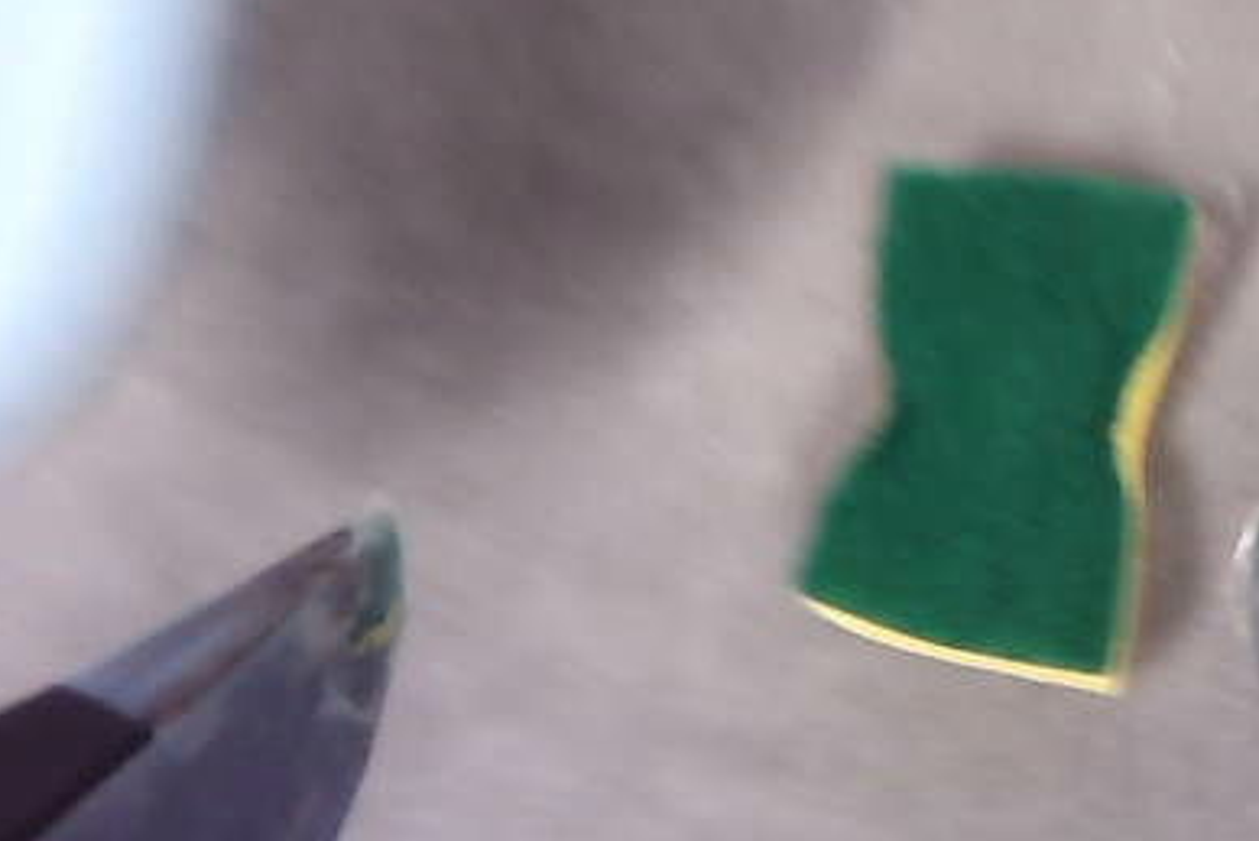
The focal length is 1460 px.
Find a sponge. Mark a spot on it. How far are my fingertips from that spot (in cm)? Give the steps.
Where the fingertips would meet: pixel (829, 551), depth ≈ 13.4 cm
Sponge: pixel (981, 534), depth ≈ 29.2 cm
Ahead = object depth - fingertip depth = 29.2 - 13.4 = 15.8 cm
Right of the fingertips ≈ 3.0 cm
Down from the fingertips ≈ 2.7 cm
Distance = sqrt(ahead^2 + right^2 + down^2) = sqrt(15.8^2 + 3.0^2 + 2.7^2) = 16.3 cm
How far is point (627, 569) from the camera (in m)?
0.346
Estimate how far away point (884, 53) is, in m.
0.367
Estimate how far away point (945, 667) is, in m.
0.317
